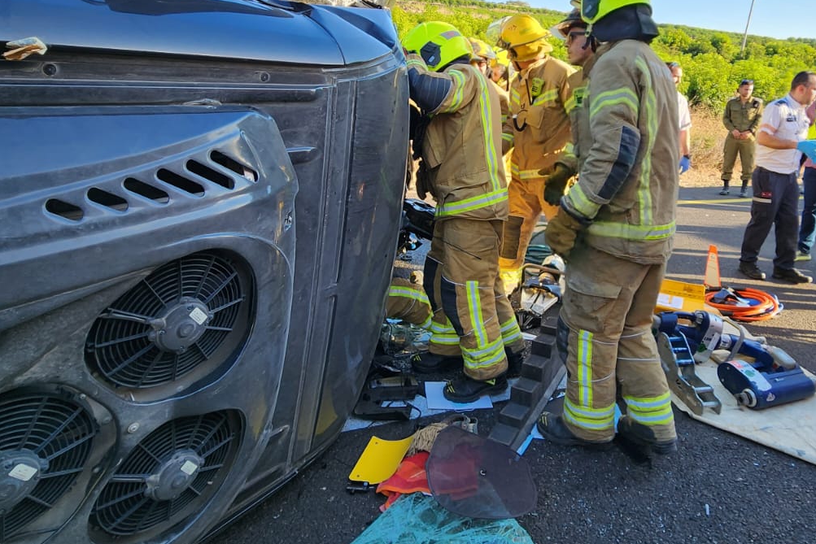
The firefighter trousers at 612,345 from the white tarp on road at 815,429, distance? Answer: 1.06 metres
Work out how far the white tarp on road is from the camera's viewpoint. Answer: 2.99 metres
